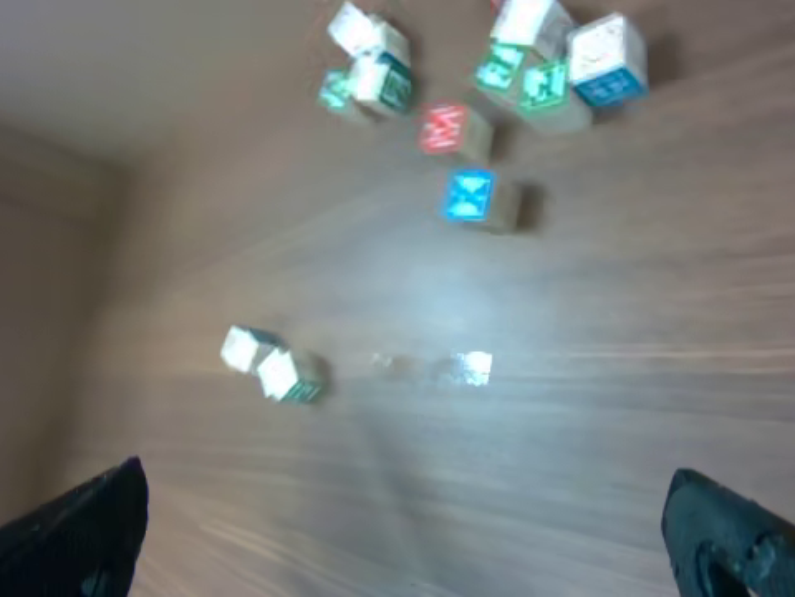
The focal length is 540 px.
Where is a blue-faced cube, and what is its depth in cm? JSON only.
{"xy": [607, 47], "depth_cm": 27.9}
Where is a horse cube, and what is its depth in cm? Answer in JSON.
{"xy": [456, 131], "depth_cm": 34.3}
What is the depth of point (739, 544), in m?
0.074
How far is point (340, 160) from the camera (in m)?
0.477
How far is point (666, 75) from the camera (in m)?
0.285
